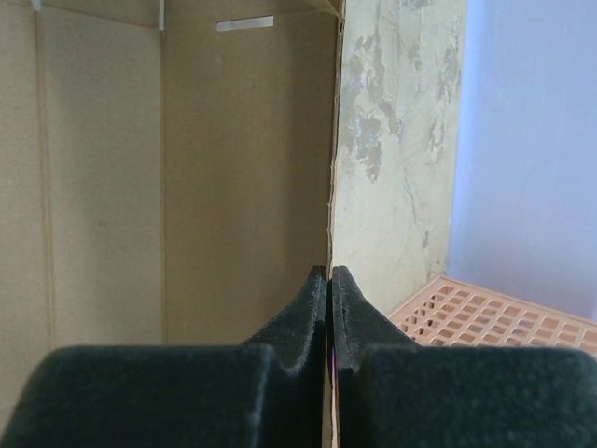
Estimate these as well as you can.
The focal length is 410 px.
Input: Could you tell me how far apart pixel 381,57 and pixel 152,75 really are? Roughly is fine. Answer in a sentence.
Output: They're about 214 mm apart.
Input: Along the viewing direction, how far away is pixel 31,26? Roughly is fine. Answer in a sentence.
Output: It's 175 mm away.
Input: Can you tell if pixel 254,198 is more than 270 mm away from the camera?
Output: No.
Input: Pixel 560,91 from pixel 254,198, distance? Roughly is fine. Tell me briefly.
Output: About 425 mm, straight-line.
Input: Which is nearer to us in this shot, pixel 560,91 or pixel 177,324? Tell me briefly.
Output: Looks like pixel 177,324.
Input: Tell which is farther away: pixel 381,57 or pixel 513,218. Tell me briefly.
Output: Farther: pixel 513,218
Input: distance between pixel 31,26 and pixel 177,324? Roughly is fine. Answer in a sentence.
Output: I'd say 155 mm.
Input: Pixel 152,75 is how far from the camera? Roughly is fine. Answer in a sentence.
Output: Its depth is about 213 mm.
